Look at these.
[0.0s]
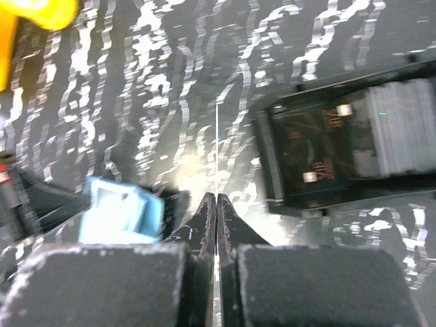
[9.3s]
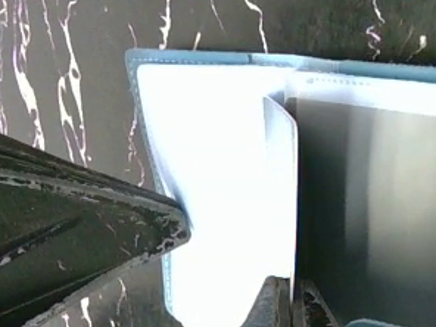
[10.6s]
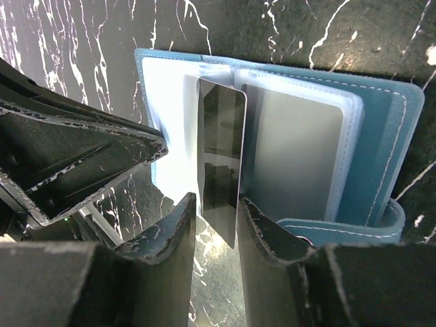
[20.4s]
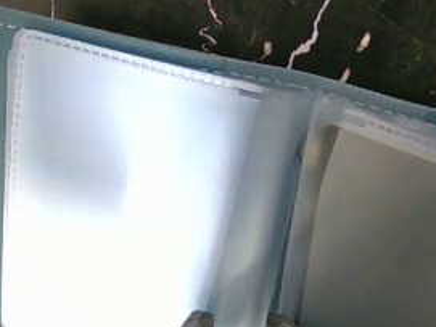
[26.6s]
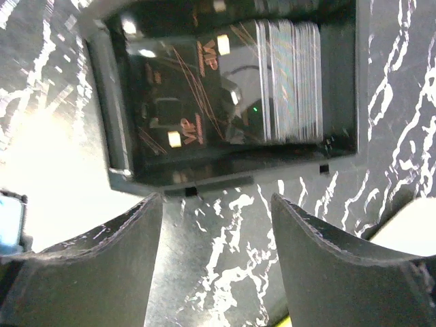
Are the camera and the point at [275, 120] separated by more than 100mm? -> Yes.
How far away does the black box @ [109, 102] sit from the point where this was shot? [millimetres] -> Relative to the camera, the black box @ [109, 102] sits at a depth of 181mm.
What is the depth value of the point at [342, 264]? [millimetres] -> The point at [342, 264] appears at a camera distance of 64mm.
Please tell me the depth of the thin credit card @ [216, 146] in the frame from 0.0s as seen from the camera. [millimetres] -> The thin credit card @ [216, 146] in the frame from 0.0s lies at roughly 338mm from the camera.
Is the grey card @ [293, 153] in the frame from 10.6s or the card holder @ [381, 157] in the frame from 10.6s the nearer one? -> Comparing the grey card @ [293, 153] in the frame from 10.6s and the card holder @ [381, 157] in the frame from 10.6s, the smaller distance from the camera belongs to the card holder.
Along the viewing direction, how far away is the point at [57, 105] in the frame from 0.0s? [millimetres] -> The depth of the point at [57, 105] in the frame from 0.0s is 401mm.
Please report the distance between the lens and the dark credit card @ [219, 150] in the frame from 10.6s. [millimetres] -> In camera coordinates, the dark credit card @ [219, 150] in the frame from 10.6s has a depth of 137mm.
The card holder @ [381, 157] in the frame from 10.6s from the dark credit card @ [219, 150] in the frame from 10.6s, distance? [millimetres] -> As the crow flies, the card holder @ [381, 157] in the frame from 10.6s to the dark credit card @ [219, 150] in the frame from 10.6s is 72mm.
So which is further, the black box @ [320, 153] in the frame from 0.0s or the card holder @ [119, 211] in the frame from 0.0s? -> Comparing the black box @ [320, 153] in the frame from 0.0s with the card holder @ [119, 211] in the frame from 0.0s, the object at greater depth is the card holder.
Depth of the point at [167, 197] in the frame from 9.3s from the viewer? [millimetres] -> The range from the camera to the point at [167, 197] in the frame from 9.3s is 200mm.
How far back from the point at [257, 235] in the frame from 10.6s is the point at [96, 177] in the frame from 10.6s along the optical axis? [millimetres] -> The front-to-back separation from the point at [257, 235] in the frame from 10.6s back to the point at [96, 177] in the frame from 10.6s is 74mm.
